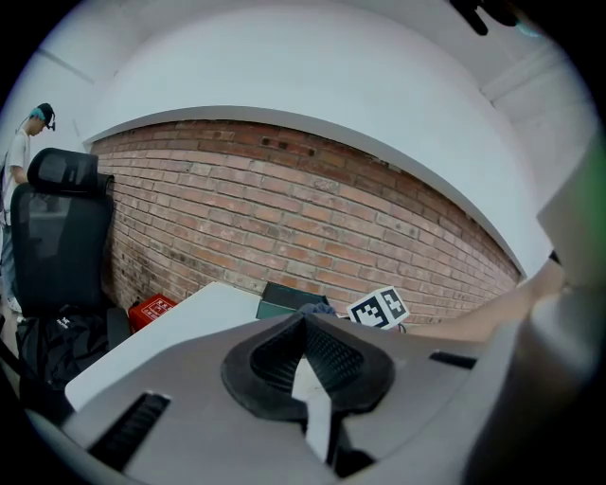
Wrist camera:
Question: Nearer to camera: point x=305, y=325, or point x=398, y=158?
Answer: point x=305, y=325

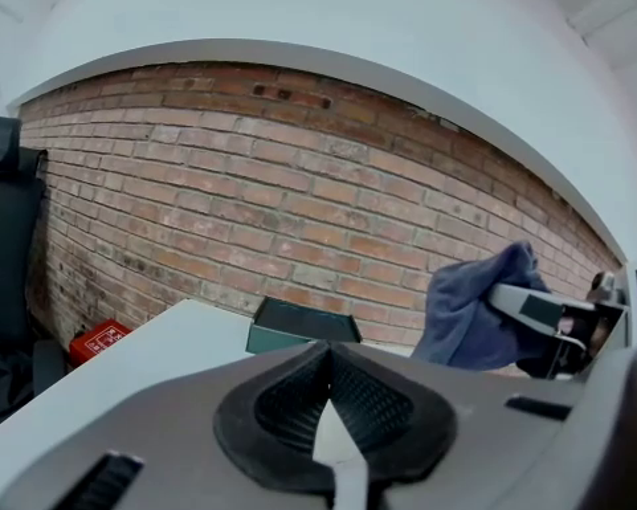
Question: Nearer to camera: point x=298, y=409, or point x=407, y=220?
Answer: point x=298, y=409

